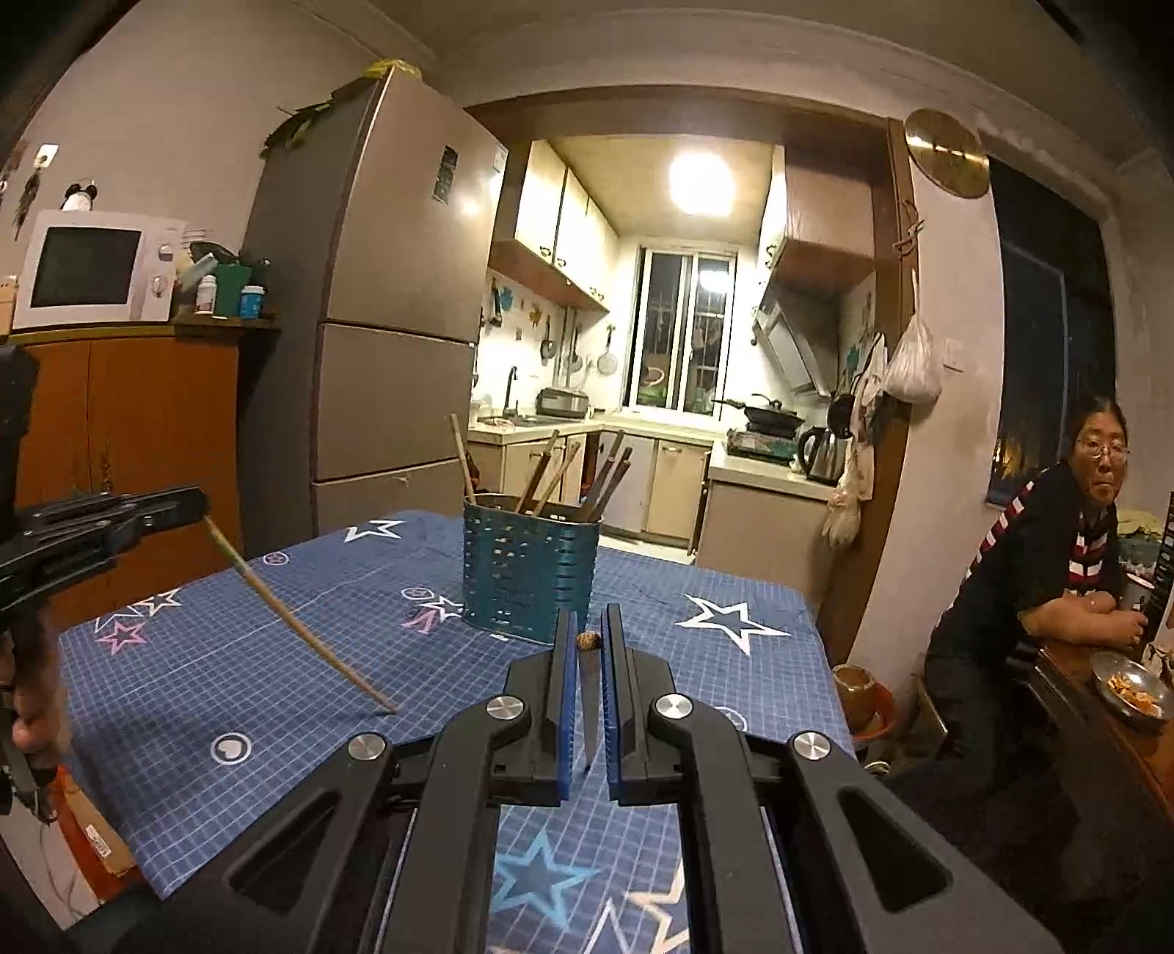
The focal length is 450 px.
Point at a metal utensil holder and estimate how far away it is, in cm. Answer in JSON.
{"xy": [527, 568], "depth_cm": 45.6}
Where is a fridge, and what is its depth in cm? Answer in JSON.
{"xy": [373, 220], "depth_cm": 79.4}
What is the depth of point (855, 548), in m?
1.28
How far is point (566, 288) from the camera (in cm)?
269.1
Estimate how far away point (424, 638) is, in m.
0.44
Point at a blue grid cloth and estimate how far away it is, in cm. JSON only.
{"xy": [234, 693], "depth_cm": 28.0}
